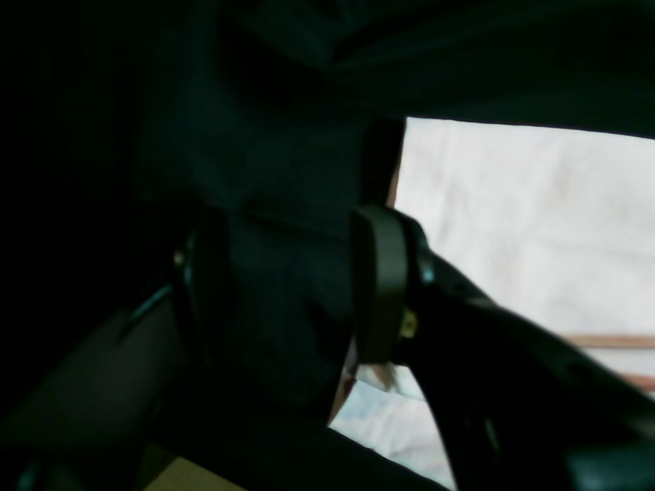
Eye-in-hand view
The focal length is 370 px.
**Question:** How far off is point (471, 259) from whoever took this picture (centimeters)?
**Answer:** It's about 20.6 centimeters away.

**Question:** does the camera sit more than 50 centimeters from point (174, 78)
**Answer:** No.

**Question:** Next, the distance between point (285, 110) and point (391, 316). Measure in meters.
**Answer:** roughly 0.181 meters

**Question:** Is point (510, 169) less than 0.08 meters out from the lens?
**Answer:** No.

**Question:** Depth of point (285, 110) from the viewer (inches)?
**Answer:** Depth: 9.2 inches.

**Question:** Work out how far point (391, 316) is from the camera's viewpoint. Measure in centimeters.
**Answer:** Roughly 8.8 centimeters.

